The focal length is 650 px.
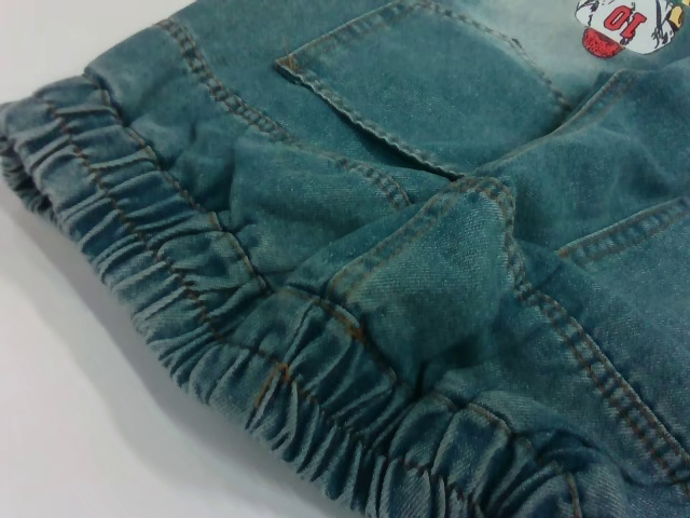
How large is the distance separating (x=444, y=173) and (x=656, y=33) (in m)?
0.213

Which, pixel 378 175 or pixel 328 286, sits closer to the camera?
pixel 328 286

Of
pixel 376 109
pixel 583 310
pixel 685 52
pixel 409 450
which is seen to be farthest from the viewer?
pixel 685 52

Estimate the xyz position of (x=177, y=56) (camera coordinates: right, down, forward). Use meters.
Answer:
(-0.067, -0.085, 0.276)

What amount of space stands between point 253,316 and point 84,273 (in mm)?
65

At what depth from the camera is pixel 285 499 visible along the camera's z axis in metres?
0.207

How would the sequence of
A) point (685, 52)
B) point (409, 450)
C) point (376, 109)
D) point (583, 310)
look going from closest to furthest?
point (409, 450) < point (583, 310) < point (376, 109) < point (685, 52)

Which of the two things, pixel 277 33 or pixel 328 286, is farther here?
pixel 277 33

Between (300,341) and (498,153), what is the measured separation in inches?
5.74

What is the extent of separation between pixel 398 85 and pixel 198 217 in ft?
0.418

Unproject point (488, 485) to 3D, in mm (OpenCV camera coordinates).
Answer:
(46, 68, 201)

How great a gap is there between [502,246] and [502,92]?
118 millimetres

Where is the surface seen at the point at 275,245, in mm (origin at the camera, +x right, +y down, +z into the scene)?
(-23, -6, 238)

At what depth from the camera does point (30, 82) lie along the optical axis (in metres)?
0.267

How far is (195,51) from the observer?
28.3cm

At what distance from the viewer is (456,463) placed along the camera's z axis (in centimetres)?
20.2

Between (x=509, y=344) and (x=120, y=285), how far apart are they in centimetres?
13.5

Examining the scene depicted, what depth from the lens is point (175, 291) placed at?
0.714ft

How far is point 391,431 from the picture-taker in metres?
0.209

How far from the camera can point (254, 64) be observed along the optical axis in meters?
0.293

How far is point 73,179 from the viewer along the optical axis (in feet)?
0.744

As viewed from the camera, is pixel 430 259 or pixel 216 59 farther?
pixel 216 59

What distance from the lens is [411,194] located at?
0.267 meters
